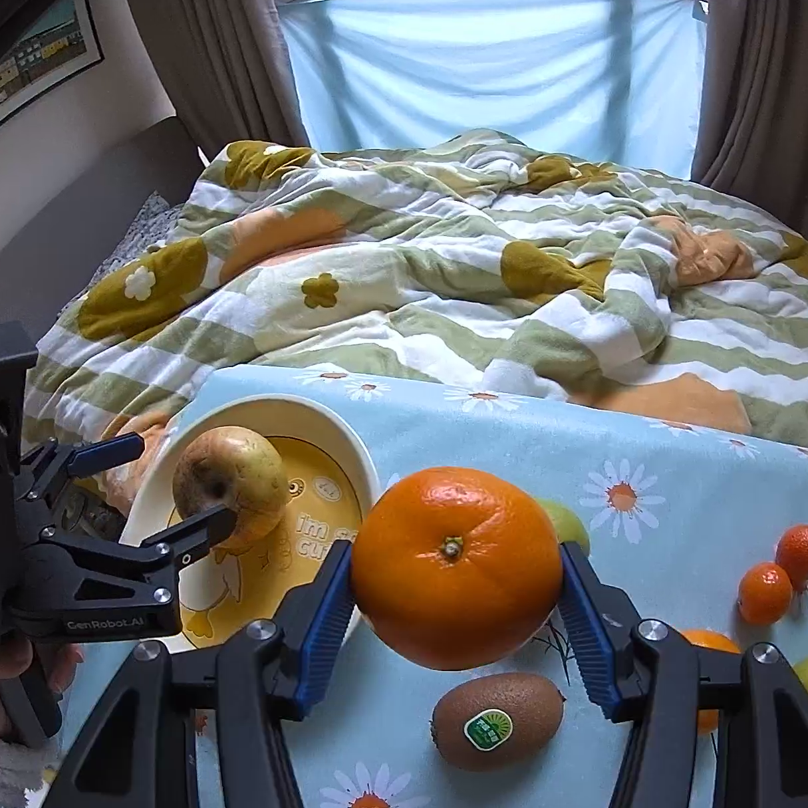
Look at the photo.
Query: Is the orange small enough across to fit a 3.7in opening?
Result: yes
Query: I'd like the distance from the camera to the quilt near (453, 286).
Result: roughly 24.0in
Query: Check which of the kiwi and the orange is farther from the camera.
Result: the kiwi
